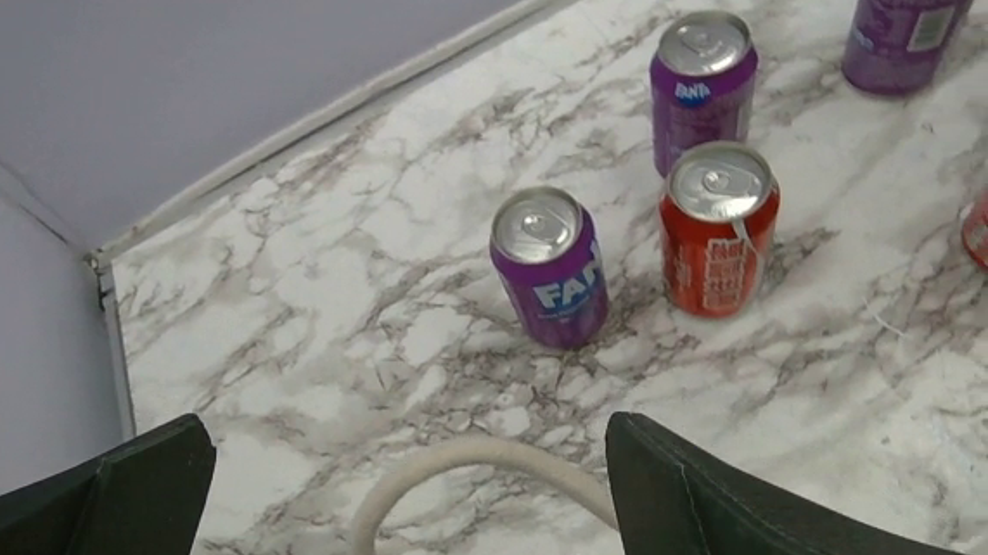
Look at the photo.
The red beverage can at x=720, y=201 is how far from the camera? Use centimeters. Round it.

37

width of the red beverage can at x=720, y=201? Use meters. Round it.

0.06

